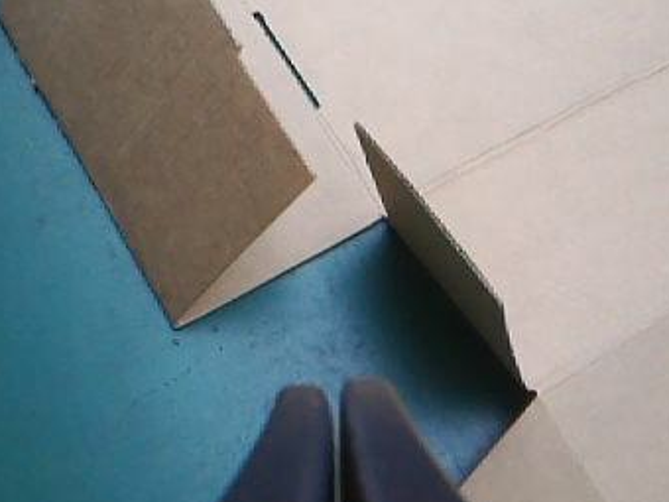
Q: What distance separates the surface at (490, 463) from the surface at (262, 406)?
A: roughly 9.2 centimeters
Q: What distance separates the surface at (329, 231) from the camera?
A: roughly 41.7 centimeters
Q: Along the camera's viewing axis, how much farther is the surface at (335, 12) than the surface at (262, 406)?
A: roughly 7.0 centimeters
Q: Is it the surface at (490, 463) or the surface at (268, 42) that's farther from the camera?
A: the surface at (268, 42)
